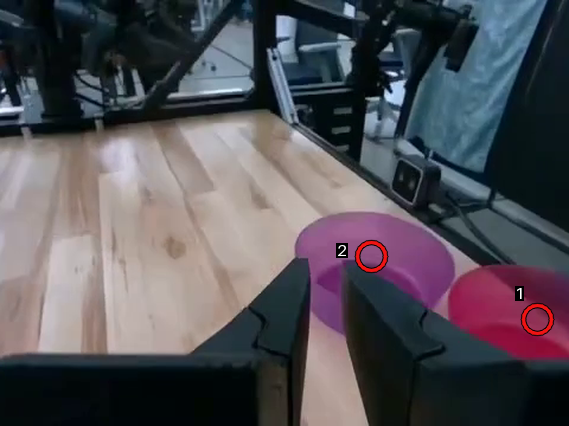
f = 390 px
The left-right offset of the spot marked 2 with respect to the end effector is 0.06 m right.
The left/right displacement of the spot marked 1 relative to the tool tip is 0.17 m right.
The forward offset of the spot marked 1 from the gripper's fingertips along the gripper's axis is 0.14 m.
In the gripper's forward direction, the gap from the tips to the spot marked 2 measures 0.22 m.
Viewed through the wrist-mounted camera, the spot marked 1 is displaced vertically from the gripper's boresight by 0.11 m down.
